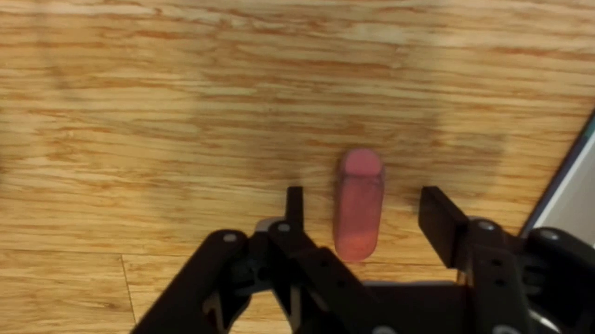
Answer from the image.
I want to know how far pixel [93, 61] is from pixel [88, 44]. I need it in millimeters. Approximately 6 millimeters.
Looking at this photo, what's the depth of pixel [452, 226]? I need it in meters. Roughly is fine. Approximately 0.13 meters.
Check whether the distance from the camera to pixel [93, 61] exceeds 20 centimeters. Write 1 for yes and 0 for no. 0
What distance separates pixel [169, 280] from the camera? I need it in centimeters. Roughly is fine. Approximately 19 centimeters.
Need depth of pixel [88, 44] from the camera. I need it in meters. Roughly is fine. Approximately 0.14 meters.
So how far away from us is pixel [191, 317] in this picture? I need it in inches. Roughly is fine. Approximately 3 inches.
